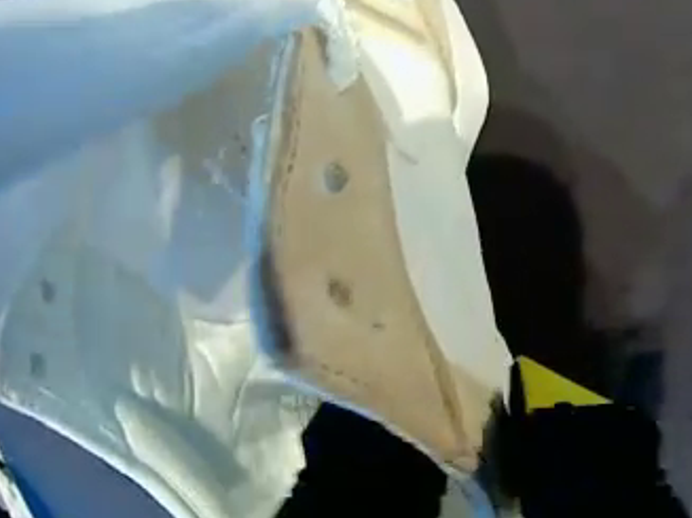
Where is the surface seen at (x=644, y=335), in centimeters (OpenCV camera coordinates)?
(10.6, 3.2, 13.6)

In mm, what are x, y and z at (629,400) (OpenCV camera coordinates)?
(104, 60, 141)

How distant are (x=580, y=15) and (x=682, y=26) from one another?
0.043 meters

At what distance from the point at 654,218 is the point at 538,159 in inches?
1.92

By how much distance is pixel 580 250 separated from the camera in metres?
0.139

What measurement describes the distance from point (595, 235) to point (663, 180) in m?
0.033

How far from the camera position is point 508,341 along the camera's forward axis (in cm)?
15.1

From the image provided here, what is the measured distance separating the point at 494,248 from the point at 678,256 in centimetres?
7.0

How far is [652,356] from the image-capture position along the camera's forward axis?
13.6cm

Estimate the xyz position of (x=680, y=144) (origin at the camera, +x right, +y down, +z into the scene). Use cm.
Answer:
(11.8, -3.9, 12.2)

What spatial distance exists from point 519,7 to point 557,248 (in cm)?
9.0

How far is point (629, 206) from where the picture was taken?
131mm

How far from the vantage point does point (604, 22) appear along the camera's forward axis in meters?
0.124

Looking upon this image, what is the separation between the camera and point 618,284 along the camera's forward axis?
0.136 m

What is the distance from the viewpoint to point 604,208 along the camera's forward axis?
135mm

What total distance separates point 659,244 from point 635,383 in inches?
2.20

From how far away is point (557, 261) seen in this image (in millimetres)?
142

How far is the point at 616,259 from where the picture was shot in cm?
13.5
